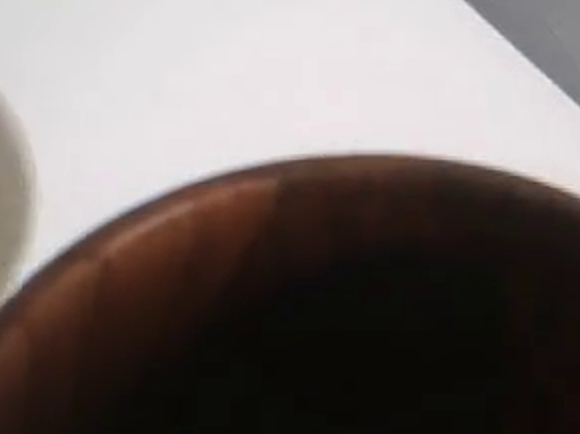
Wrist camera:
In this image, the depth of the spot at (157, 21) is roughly 41.8 cm.
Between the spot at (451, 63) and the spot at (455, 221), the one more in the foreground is the spot at (455, 221).
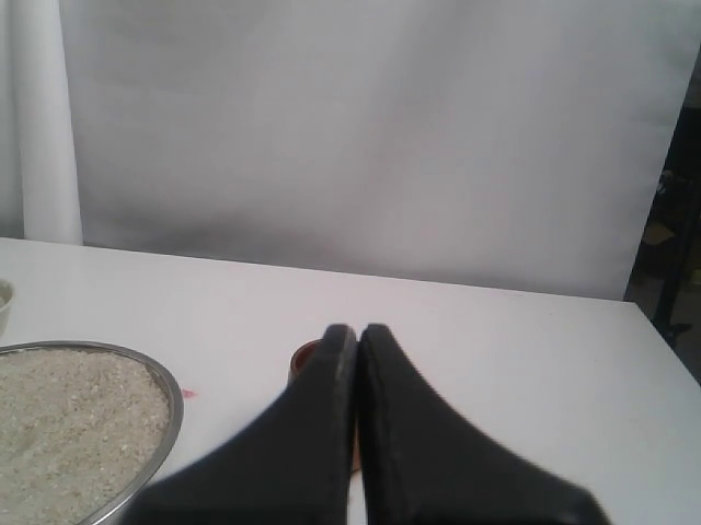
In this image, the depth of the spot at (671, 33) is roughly 63.4 cm.
